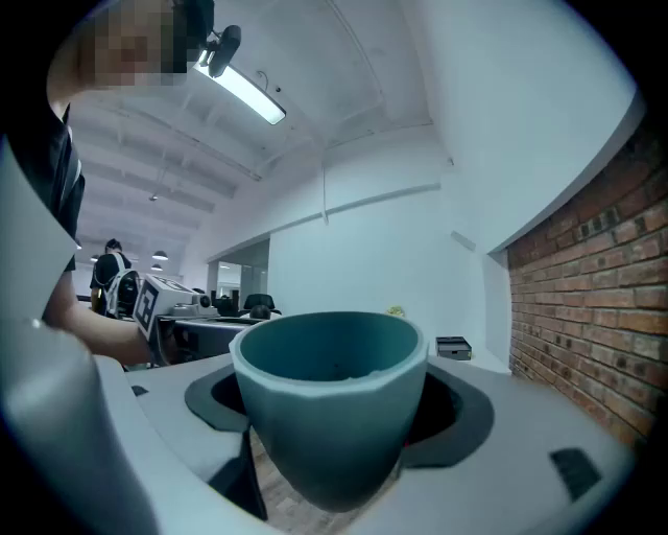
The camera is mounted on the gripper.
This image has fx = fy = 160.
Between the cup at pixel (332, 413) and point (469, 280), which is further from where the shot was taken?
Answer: point (469, 280)
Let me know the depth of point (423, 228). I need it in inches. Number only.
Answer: 50.0
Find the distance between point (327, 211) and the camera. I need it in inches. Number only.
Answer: 69.5
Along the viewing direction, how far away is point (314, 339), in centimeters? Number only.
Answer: 10.4
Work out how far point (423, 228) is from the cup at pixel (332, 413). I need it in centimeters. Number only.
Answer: 151.1
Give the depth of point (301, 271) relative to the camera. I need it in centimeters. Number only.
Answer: 190.7
